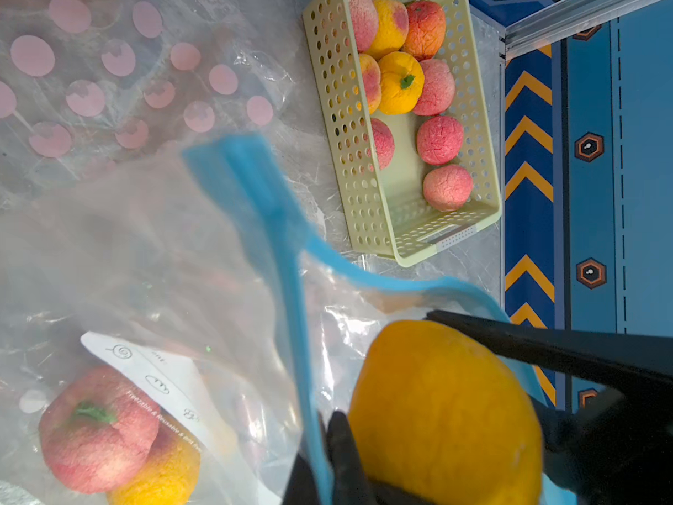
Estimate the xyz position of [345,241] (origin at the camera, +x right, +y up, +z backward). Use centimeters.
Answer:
(1.0, 1.5, -45.1)

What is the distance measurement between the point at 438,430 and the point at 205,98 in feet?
1.091

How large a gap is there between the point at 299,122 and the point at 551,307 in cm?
55.2

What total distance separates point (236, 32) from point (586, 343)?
1.234 ft

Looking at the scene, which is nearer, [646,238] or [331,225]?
[331,225]

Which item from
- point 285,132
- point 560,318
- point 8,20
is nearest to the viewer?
point 8,20

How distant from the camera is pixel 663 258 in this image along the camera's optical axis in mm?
552

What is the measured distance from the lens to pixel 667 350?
12.2 centimetres

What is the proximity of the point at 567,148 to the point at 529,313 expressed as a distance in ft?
0.939

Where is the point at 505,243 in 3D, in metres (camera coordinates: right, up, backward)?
(0.332, 0.019, -0.739)

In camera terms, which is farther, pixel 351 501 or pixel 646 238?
pixel 646 238

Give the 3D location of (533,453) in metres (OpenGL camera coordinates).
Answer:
(0.052, -0.050, -0.105)

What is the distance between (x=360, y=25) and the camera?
369 mm

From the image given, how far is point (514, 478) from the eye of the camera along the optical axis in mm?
97

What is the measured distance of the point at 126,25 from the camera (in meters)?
0.297

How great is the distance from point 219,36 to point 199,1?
0.032 m

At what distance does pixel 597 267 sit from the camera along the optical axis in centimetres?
61.9

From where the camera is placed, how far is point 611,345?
125 mm

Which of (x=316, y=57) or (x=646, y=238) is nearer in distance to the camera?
(x=316, y=57)

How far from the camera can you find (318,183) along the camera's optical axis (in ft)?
1.391

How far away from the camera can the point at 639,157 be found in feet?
1.870

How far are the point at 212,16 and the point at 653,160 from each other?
638 mm

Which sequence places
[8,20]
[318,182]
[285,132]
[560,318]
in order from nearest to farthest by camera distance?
[8,20] < [285,132] < [318,182] < [560,318]
